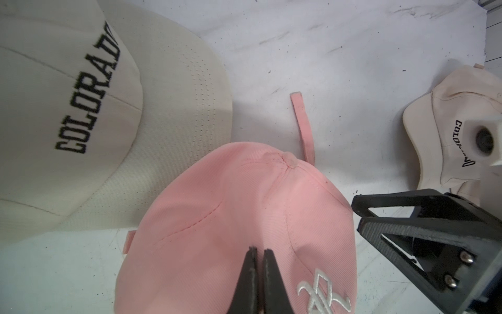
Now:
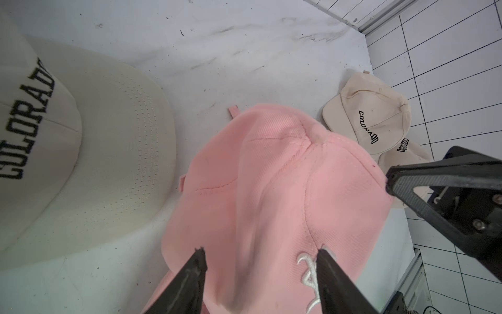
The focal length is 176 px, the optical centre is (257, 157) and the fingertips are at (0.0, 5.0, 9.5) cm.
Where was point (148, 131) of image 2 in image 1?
[205, 116]
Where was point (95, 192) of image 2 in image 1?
[148, 173]
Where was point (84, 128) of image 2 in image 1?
[145, 105]
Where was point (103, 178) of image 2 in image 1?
[157, 160]
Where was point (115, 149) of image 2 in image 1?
[171, 131]
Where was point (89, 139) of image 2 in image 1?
[148, 117]
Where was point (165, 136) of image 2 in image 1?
[221, 124]
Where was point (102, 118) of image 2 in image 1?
[162, 96]
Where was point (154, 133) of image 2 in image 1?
[211, 118]
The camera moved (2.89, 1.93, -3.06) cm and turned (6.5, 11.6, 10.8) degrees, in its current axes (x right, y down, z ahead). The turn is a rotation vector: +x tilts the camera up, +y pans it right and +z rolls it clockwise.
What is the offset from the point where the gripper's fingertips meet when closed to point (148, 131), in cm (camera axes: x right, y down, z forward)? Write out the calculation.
Same point in image 1: (205, 116)
Lens distortion: small
Corrected for the turn = (205, 116) rotated by (-6.5, -11.6, -10.8) degrees = (159, 148)
Parallax in y = 148 - 131 = 17 px
Pixels from centre = 148 - 157 = -9 px
Depth = (focal length * move down - pixels from centre * move ahead) / parallax = (176 * 1.93 - (-9) * (-3.06)) / 17 = (339.68 - 27.54) / 17 = 312.14 / 17 = 18.4 cm
Right of the camera: about -11.5 cm
Down from the camera: about -2.5 cm
From the fingertips = (right, down, depth) - fingertips = (-11.5, -2.5, 18.4) - (0.0, 5.0, 9.5) = (-11.5, -7.5, 8.9) cm
Between the fingers? no
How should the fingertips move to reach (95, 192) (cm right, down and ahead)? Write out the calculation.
Same point in image 1: (148, 173)
Lens distortion: small
Corrected for the turn = (148, 173) rotated by (-6.5, -11.6, -10.8) degrees = (95, 226)
Parallax in y = 226 - 192 = 34 px
Pixels from centre = 226 - 157 = 69 px
Depth = (focal length * move down - pixels from centre * move ahead) / parallax = (176 * 1.93 - 69 * (-3.06)) / 34 = (339.68 - (-211.14)) / 34 = 550.82 / 34 = 16.2 cm
Right of the camera: about -15.1 cm
Down from the camera: about 3.0 cm
From the fingertips = (right, down, depth) - fingertips = (-15.1, 3.0, 16.2) - (0.0, 5.0, 9.5) = (-15.1, -2.0, 6.7) cm
Between the fingers? no
